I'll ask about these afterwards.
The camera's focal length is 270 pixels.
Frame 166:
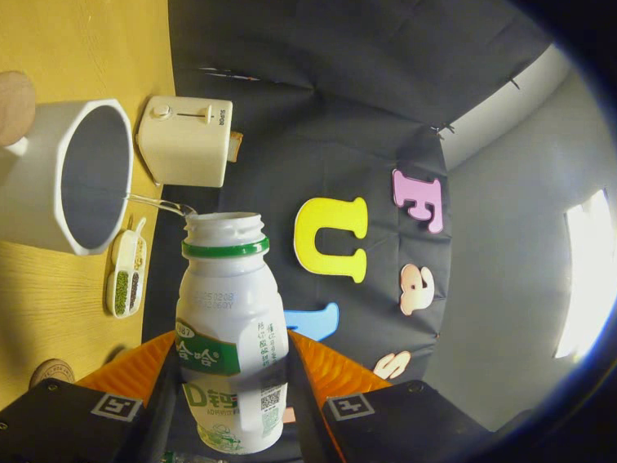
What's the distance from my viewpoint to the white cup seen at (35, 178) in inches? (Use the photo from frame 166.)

About 2.0 in.

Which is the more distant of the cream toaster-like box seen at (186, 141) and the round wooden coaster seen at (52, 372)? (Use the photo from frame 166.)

The cream toaster-like box.

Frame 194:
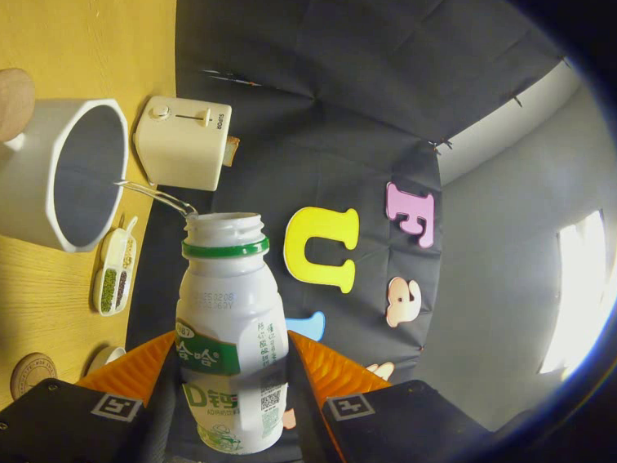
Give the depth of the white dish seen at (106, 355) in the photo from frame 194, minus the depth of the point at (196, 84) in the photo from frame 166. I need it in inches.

-19.1 in.

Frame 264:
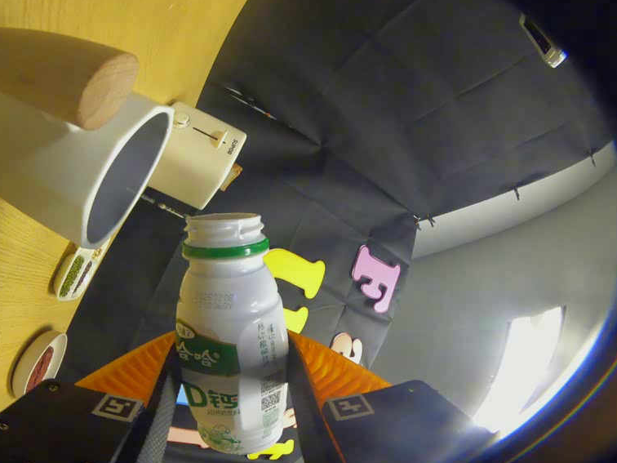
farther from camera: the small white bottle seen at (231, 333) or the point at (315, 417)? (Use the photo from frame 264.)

The small white bottle seen at (231, 333).

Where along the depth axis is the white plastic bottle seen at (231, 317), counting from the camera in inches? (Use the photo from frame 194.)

About 3.8 in.

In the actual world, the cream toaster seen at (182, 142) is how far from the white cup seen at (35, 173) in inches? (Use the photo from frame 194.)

About 14.0 in.

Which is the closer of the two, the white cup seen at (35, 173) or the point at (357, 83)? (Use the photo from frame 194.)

The white cup seen at (35, 173).

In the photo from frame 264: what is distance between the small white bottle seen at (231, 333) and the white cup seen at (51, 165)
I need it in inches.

About 3.8 in.

